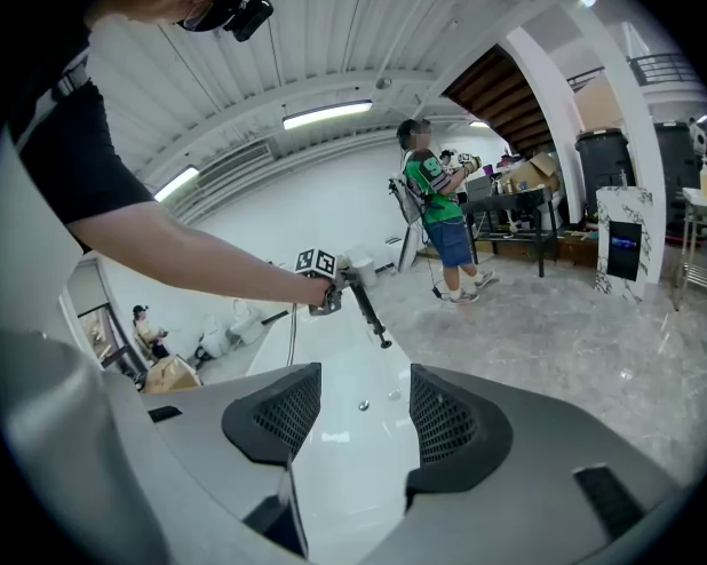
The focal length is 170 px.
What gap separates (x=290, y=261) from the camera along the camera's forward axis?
10.447 feet

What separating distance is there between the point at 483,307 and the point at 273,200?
11.583 ft

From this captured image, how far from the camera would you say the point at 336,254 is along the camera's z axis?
131.17 inches

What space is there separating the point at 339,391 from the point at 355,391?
11.5 centimetres

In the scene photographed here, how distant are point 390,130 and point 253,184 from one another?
269.9 cm

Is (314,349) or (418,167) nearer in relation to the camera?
(418,167)

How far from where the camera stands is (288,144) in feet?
8.27

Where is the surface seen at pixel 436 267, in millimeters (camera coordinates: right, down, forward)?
(1330, -252, 2584)

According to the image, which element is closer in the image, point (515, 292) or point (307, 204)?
point (515, 292)

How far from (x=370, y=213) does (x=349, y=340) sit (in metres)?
2.69

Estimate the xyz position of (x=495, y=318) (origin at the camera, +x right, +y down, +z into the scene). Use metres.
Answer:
(1.127, 0.289, 1.102)

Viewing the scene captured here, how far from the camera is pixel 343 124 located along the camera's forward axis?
2.43 meters

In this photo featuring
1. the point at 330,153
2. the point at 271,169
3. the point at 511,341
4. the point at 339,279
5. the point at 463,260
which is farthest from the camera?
the point at 330,153

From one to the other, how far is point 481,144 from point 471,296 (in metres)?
4.97

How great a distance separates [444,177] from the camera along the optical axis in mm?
958

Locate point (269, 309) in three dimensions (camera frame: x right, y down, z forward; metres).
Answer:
(-1.690, 0.535, 3.288)

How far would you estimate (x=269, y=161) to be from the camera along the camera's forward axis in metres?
2.33

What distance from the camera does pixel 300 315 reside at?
129.3 centimetres

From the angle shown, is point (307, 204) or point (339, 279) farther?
point (307, 204)

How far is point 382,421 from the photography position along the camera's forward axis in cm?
71.9

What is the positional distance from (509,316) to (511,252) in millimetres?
1358

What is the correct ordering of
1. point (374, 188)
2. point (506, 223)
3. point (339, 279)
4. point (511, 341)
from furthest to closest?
point (374, 188), point (506, 223), point (511, 341), point (339, 279)

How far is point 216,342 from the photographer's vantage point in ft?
8.65
